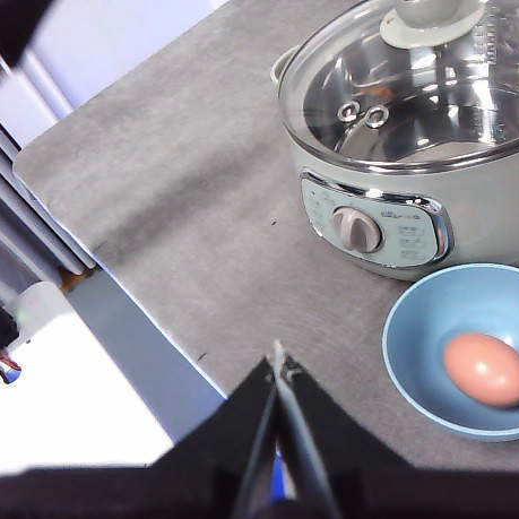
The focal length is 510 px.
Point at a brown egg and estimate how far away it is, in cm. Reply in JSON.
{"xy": [487, 369], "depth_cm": 32.9}
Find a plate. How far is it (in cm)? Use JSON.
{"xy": [417, 340], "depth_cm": 36.8}
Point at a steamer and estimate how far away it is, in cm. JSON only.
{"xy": [496, 226], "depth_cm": 34.0}
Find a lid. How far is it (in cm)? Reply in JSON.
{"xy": [440, 92], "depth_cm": 45.5}
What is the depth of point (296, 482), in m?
0.098
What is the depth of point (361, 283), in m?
0.442
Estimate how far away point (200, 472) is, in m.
0.058
